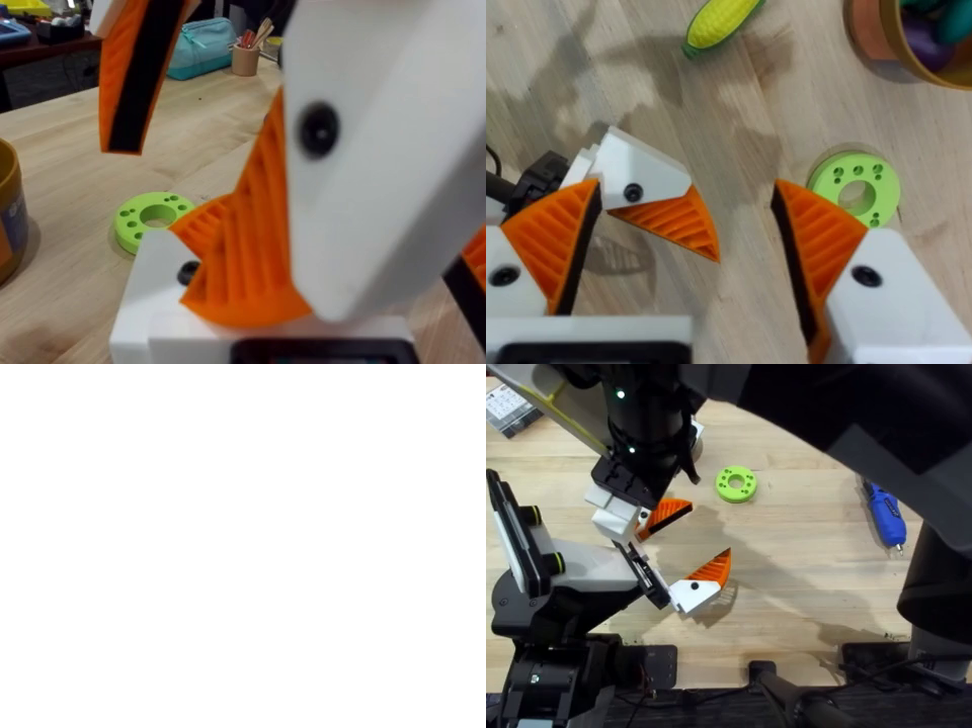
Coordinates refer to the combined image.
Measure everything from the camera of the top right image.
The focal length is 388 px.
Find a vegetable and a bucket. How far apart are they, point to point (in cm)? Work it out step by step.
Vegetable: pixel (726, 13), depth ≈ 32.4 cm
Bucket: pixel (877, 36), depth ≈ 29.8 cm
Difference in the image plane ≈ 11.7 cm
Depth difference = 32.4 - 29.8 = 2.6 cm
Distance = √(difference in the image plane² + depth difference²) = √(11.7² + 2.6²) = 12.0 cm
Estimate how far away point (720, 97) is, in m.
0.37
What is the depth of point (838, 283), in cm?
11.5
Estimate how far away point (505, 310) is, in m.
0.10
